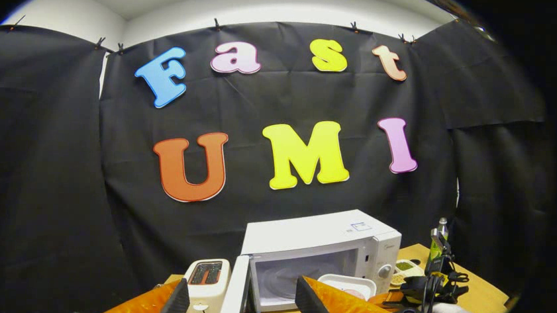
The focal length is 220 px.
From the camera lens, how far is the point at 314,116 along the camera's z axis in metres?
0.902

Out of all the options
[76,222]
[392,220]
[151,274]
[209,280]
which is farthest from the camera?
[392,220]

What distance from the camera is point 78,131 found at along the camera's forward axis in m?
0.560

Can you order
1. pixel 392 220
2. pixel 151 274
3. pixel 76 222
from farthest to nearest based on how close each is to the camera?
1. pixel 392 220
2. pixel 151 274
3. pixel 76 222

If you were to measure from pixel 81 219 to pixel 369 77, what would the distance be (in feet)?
4.769

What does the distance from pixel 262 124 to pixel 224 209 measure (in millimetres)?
417

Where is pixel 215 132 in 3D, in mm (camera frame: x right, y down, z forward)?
(-249, -118, 827)

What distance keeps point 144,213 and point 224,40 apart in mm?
984

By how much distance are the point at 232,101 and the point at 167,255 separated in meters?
0.790

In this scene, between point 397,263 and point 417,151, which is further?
point 417,151

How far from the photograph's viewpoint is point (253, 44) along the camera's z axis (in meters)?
0.904

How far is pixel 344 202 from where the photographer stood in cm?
85.7

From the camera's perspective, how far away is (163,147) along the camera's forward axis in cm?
77.1

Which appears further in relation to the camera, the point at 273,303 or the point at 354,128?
the point at 354,128

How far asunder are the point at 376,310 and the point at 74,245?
0.877m

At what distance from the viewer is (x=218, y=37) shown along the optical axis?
2.903 ft

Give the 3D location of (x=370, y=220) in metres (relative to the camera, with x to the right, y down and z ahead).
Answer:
(0.278, 0.200, 0.557)

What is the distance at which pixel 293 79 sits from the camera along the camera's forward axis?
908mm

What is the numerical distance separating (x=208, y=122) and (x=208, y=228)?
1.612 ft

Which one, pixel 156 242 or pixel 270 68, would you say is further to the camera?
pixel 270 68

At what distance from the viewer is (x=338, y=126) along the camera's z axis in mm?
909

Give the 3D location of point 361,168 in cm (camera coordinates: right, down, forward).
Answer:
(37.2, 4.7, 89.0)

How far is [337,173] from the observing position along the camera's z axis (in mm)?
878
